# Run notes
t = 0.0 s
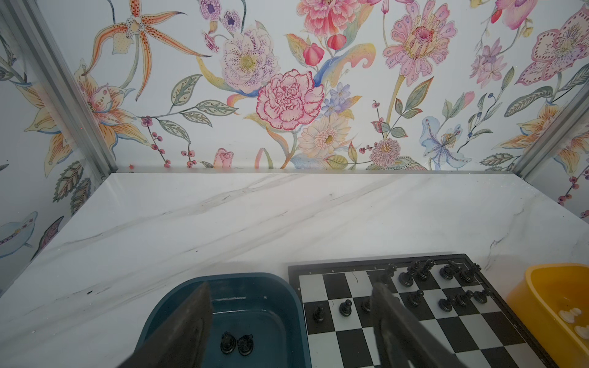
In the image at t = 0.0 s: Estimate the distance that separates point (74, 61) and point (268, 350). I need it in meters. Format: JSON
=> {"answer_m": 0.575}
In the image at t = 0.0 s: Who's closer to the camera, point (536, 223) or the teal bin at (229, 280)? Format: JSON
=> {"answer": "teal bin at (229, 280)"}
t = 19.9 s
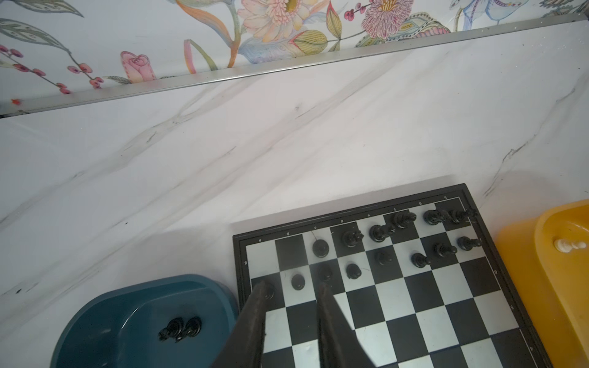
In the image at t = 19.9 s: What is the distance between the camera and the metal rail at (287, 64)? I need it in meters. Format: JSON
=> {"answer_m": 0.386}
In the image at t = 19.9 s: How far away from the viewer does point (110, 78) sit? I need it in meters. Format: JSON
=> {"answer_m": 0.372}
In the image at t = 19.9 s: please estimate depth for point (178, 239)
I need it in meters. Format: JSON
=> {"answer_m": 0.279}
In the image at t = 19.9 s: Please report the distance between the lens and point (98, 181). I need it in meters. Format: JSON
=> {"answer_m": 0.307}
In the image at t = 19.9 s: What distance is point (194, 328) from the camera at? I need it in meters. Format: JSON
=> {"answer_m": 0.236}
